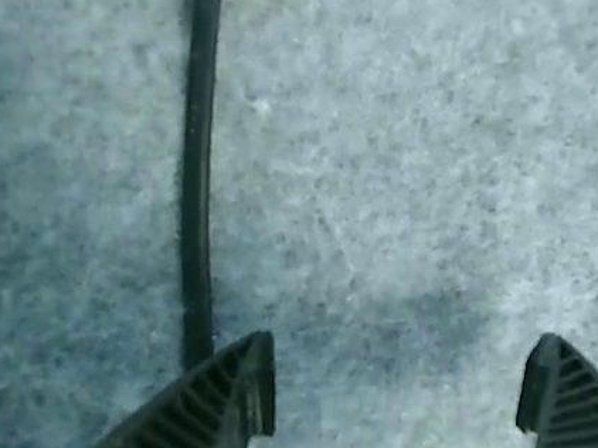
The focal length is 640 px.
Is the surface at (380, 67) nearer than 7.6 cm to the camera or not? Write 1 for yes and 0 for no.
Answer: 0
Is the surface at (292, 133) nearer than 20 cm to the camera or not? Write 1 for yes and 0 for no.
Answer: 1
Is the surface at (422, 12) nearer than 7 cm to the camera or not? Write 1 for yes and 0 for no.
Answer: 0
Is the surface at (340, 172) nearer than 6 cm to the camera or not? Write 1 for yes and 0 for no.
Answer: 0
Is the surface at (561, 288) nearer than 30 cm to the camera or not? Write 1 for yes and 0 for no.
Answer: 1
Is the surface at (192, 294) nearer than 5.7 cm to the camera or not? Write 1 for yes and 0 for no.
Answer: 0
